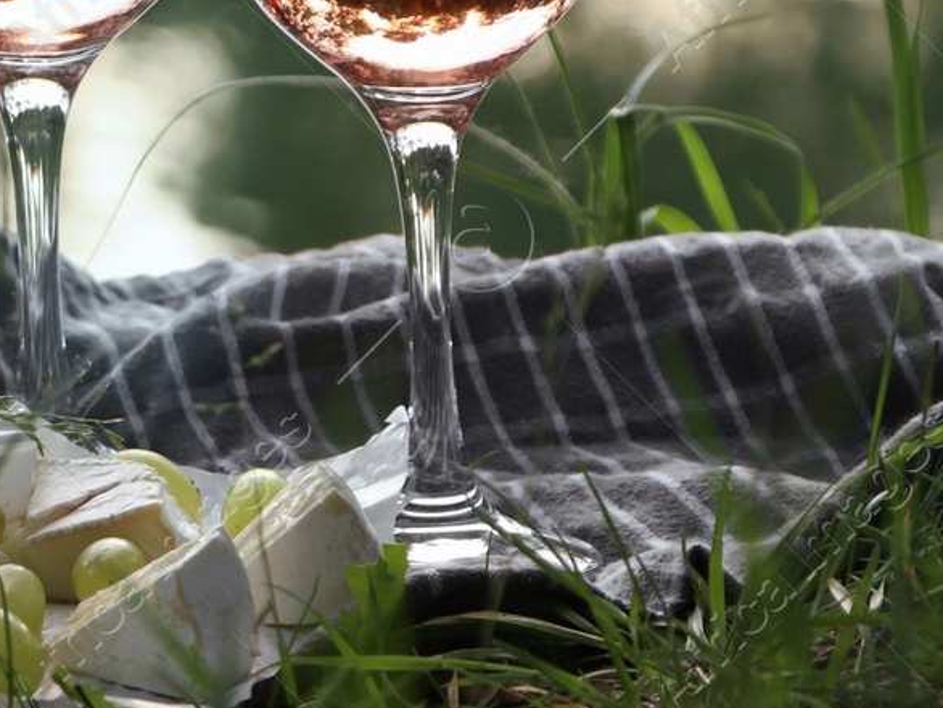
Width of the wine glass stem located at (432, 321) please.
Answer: 0.009 m
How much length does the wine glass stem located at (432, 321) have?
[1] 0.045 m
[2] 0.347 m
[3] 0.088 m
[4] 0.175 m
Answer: 3
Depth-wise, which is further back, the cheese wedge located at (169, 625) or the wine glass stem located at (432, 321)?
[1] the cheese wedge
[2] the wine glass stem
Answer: 2
